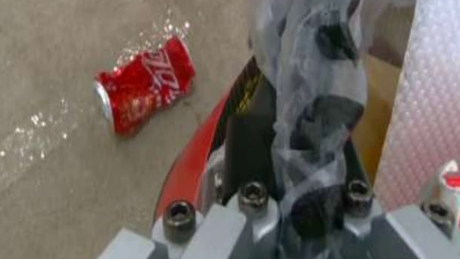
- the red can estimated length: 4.7 in
- the red can camera distance: 18.5 in
